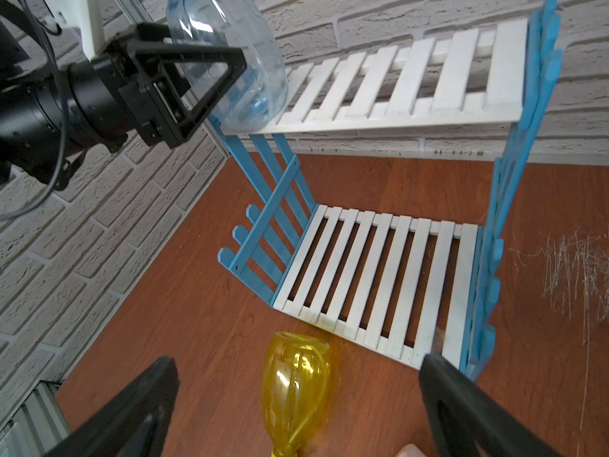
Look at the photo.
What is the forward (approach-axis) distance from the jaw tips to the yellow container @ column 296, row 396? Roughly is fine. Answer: 5 in
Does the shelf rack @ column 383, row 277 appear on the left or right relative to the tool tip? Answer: Right
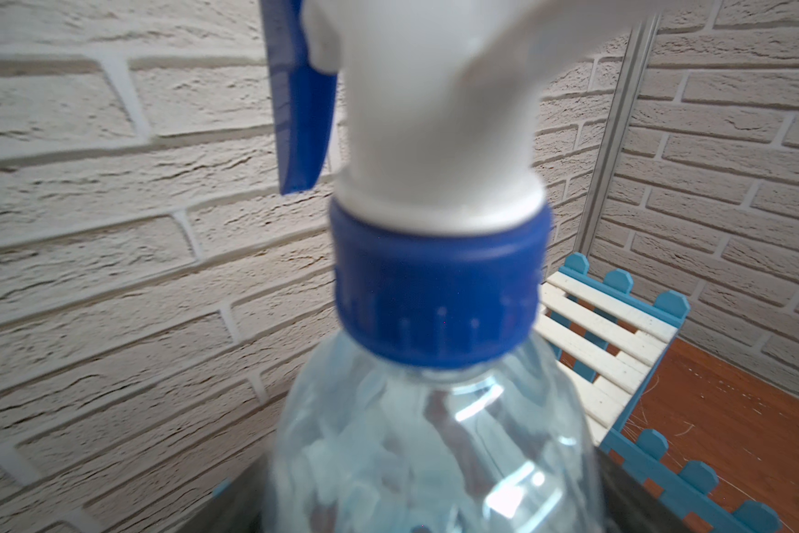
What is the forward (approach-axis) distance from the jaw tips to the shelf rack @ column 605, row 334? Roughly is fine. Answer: 4 in
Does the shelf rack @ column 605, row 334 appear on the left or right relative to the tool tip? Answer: Right
